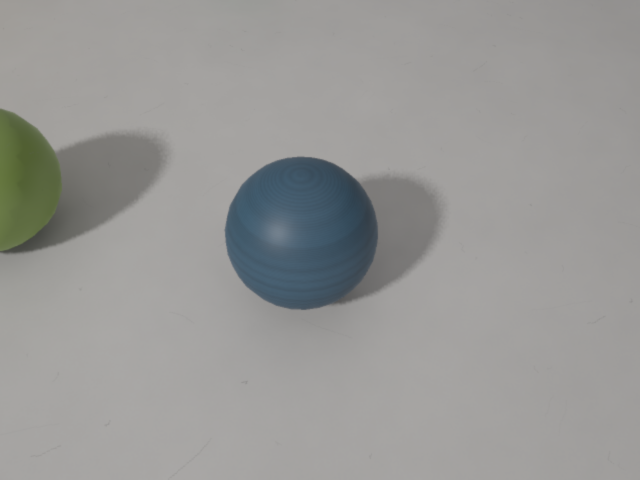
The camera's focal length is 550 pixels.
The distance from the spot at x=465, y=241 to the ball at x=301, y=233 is 97 mm.
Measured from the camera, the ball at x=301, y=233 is 176 mm away.
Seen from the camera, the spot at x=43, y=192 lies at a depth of 216 mm.
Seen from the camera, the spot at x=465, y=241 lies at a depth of 242 mm.
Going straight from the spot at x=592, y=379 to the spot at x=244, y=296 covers 133 mm.
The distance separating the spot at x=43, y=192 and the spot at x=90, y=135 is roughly 84 mm.
